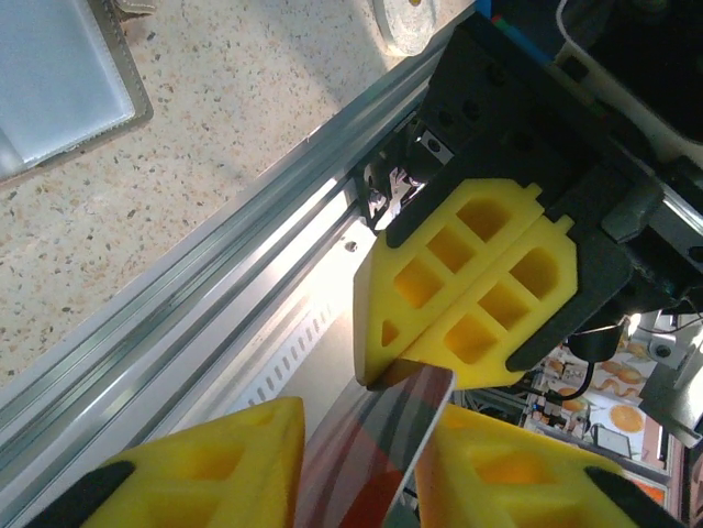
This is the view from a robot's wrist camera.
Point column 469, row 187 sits 4 inches from the camera.
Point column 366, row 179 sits 15 inches from the camera.
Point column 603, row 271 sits 4 inches from the camera.
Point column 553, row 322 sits 4 inches from the camera.
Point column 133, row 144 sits 8 inches from the camera.
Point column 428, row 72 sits 18 inches from the camera.
